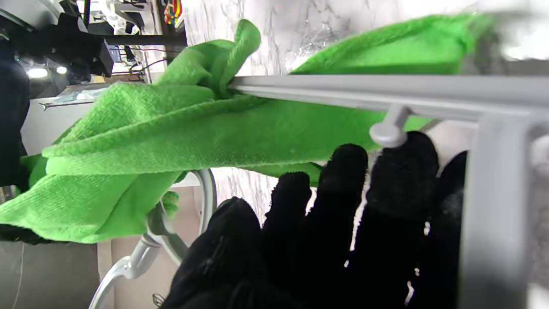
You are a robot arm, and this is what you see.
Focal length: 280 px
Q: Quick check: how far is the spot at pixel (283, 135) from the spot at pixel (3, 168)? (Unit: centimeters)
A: 18.3 cm.
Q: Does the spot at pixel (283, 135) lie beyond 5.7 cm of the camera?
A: Yes.
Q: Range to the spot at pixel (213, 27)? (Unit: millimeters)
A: 536 mm.
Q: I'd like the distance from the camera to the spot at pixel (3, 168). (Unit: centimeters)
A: 18.0 cm.
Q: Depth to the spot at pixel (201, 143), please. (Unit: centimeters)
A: 13.2 cm.
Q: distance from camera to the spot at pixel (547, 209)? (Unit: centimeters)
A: 11.4 cm.
